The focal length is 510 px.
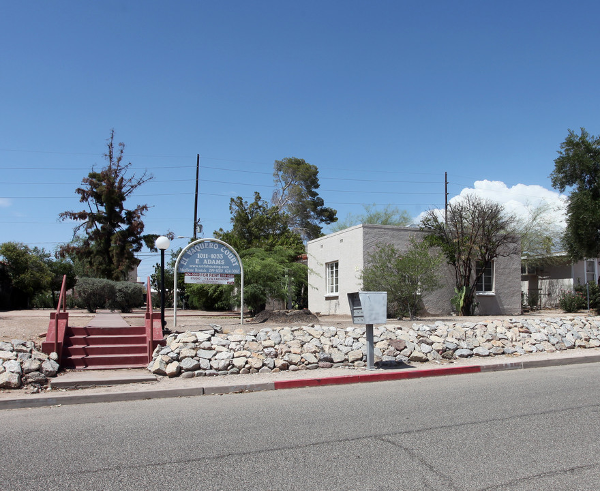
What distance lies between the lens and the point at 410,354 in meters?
11.9

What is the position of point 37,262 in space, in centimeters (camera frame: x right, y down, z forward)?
(-1617, 103, 3125)

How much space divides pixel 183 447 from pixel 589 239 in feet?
63.6

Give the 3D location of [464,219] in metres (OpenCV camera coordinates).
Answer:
(6.97, -1.08, 21.50)

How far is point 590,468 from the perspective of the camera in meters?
4.65

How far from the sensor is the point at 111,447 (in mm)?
5457

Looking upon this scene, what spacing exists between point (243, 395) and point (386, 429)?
3.40 meters

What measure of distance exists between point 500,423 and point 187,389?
5123 millimetres

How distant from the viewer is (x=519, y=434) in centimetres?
574

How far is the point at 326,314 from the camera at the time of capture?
22.8 metres

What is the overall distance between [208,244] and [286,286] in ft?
23.0

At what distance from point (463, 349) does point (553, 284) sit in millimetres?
18661

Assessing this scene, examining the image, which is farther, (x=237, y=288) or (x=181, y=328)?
(x=237, y=288)

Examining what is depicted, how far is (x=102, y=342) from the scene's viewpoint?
11.1m

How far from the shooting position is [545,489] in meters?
4.14

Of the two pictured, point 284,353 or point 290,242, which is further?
point 290,242

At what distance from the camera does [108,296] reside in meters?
21.0

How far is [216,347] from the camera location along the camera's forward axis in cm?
1075

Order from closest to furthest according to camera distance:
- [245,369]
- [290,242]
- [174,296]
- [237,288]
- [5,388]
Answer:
[5,388] < [245,369] < [174,296] < [237,288] < [290,242]

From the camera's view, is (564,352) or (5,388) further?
(564,352)

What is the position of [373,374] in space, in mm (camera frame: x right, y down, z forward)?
(1489, 2587, 10227)

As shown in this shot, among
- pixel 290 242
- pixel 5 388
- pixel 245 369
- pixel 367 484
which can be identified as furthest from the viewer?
pixel 290 242

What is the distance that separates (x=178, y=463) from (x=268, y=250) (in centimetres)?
2184
